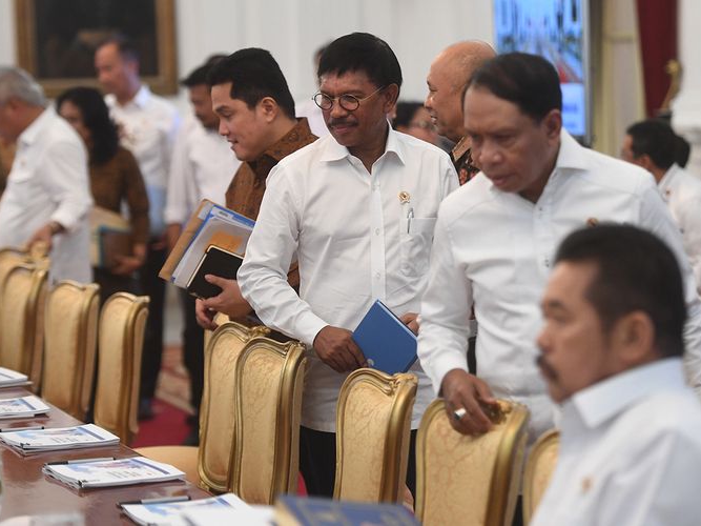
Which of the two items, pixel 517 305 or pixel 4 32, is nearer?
pixel 517 305

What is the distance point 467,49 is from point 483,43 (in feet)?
0.59

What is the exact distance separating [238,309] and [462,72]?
3.21ft

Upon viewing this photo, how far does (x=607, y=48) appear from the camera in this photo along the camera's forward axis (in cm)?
1299

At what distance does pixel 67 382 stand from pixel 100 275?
310cm

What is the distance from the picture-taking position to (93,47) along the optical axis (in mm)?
16256

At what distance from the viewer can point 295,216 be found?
209 inches

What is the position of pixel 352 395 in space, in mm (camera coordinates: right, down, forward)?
(5, 300, 4687)

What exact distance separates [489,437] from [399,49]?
11.6 meters

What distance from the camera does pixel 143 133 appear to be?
11.7 metres

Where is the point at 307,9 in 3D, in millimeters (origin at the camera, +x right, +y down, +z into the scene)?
(-322, -1891, 15442)

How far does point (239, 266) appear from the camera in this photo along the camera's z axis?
5.77 meters

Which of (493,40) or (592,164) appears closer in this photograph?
(592,164)

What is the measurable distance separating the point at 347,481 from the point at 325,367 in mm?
765

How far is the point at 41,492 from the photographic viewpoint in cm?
424

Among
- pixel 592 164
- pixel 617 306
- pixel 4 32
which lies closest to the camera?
pixel 617 306

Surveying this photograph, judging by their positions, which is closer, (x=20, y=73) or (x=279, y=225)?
(x=279, y=225)

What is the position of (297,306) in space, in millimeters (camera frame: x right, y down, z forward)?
(-132, 110, 5201)

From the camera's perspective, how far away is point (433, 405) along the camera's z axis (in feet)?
13.7

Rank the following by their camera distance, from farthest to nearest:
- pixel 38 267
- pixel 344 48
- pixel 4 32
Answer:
pixel 4 32, pixel 38 267, pixel 344 48

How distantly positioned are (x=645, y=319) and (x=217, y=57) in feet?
21.3

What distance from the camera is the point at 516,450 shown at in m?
3.85

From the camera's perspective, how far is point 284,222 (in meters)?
5.28
